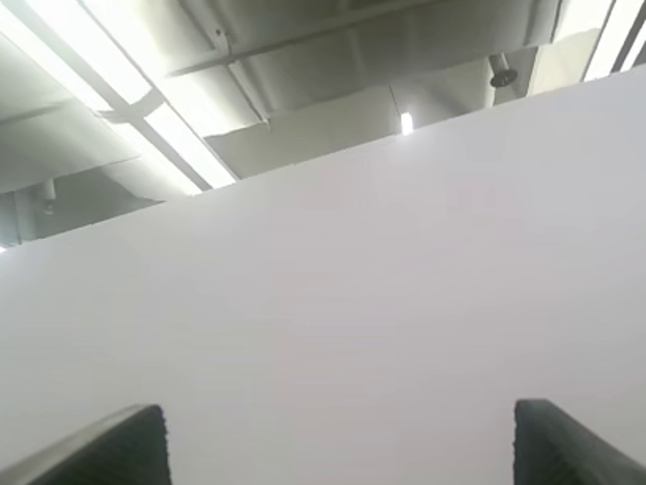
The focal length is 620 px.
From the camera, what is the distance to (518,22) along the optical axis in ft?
7.96

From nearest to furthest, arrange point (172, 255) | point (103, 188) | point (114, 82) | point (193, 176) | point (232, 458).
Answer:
1. point (232, 458)
2. point (172, 255)
3. point (114, 82)
4. point (193, 176)
5. point (103, 188)

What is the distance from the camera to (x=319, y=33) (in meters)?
2.31

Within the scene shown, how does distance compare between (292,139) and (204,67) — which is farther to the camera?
(292,139)

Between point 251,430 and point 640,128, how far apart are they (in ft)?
1.34

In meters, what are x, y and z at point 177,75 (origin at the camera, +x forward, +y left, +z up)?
(2.395, 0.527, 0.615)

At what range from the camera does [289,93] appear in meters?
2.65

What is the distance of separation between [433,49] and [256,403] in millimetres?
2267

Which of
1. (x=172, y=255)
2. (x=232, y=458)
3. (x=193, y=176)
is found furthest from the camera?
(x=193, y=176)

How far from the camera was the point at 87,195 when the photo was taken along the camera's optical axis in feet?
10.40

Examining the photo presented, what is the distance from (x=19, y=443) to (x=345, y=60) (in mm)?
2162

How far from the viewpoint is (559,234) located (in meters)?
0.48

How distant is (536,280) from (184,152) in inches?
84.63

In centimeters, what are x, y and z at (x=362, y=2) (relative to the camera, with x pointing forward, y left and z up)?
(218.3, -14.2, 83.3)

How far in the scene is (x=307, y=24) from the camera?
2.25 metres

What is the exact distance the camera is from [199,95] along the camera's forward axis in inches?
100.47

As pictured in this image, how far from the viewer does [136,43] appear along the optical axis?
218.9cm

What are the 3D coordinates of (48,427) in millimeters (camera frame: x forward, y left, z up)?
(551, 234, -160)

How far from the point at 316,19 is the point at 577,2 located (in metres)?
1.04

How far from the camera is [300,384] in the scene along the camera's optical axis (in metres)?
0.50

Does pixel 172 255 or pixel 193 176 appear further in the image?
pixel 193 176

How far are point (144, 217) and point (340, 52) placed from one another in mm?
1981
